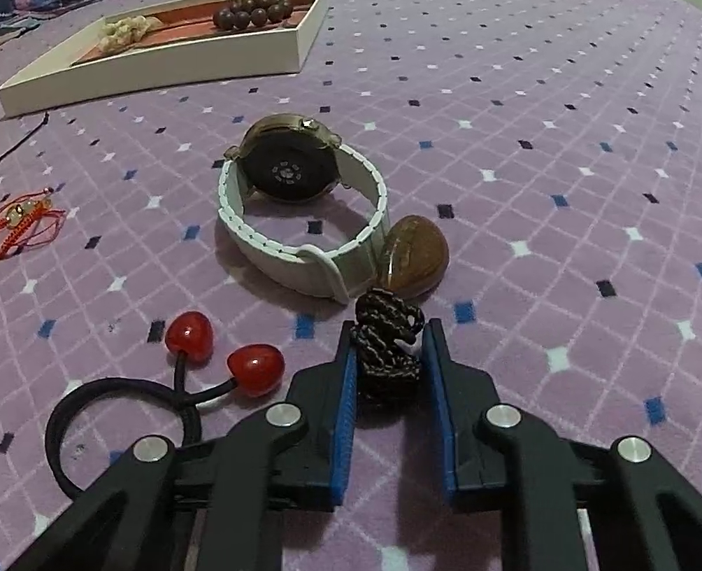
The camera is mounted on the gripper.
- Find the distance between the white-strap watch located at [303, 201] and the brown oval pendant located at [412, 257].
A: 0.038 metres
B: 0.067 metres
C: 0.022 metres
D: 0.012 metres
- B
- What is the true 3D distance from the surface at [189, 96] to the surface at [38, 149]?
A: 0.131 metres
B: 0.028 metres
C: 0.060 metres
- A
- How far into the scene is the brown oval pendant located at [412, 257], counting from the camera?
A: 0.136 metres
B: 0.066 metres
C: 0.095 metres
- A
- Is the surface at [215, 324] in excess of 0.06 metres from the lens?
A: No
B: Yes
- B
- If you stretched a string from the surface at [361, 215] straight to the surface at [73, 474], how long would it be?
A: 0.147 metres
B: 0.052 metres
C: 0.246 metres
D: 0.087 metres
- A
